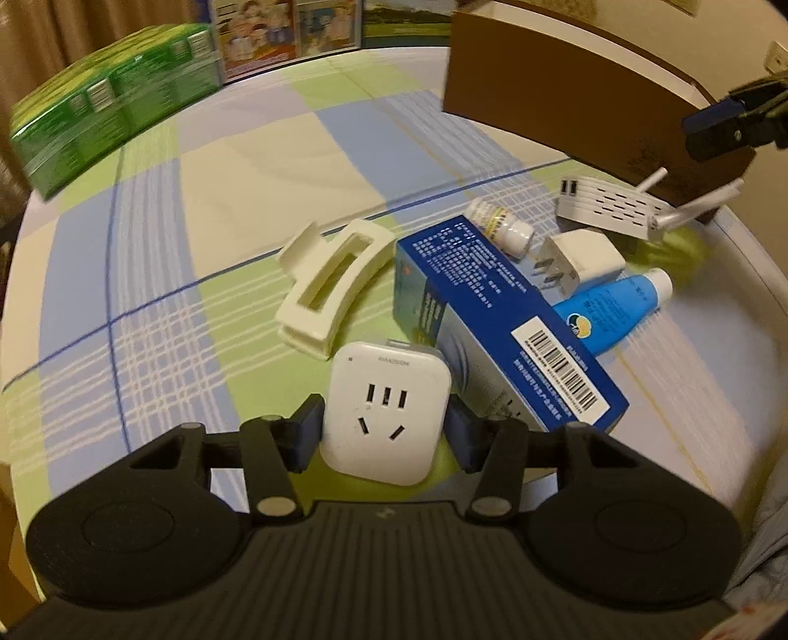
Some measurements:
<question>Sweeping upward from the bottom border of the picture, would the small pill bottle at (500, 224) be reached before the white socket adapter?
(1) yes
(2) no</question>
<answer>2</answer>
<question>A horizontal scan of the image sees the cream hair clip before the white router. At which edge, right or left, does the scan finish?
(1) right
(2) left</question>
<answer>1</answer>
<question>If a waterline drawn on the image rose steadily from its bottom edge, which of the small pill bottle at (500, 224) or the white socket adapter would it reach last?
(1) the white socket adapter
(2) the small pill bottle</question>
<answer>2</answer>
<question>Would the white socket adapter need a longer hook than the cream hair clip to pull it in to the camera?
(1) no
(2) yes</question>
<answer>1</answer>
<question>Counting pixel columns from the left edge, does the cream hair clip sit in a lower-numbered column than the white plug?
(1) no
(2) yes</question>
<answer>2</answer>
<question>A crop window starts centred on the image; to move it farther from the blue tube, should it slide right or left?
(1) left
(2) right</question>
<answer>1</answer>
